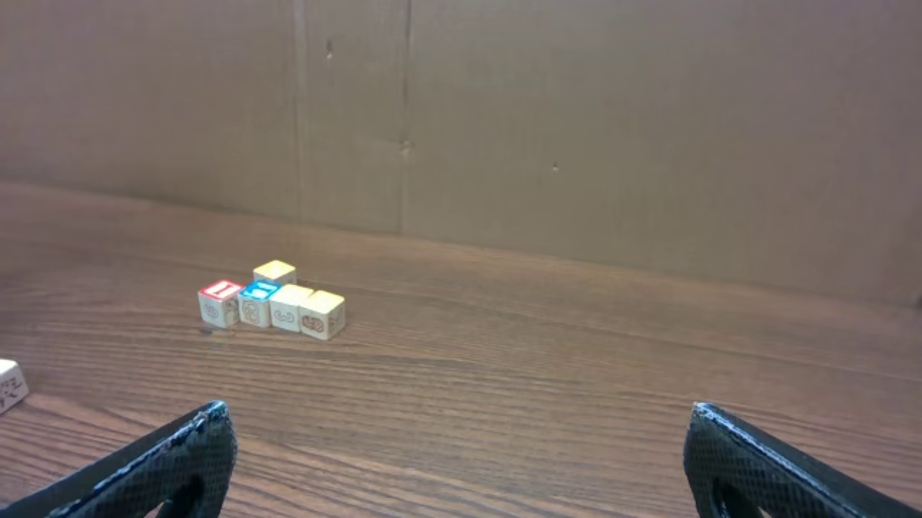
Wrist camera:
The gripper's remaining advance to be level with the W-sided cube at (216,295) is 29.2 centimetres.
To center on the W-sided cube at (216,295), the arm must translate left.
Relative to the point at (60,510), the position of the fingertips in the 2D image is higher.
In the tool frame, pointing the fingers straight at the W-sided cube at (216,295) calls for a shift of 21.8 centimetres to the left and 13.4 centimetres down.
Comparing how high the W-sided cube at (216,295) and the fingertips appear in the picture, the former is higher.
